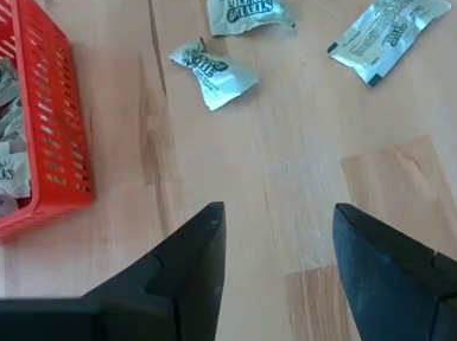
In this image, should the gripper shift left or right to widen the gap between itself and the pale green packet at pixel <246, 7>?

Right

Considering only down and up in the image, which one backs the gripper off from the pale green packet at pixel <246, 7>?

Down

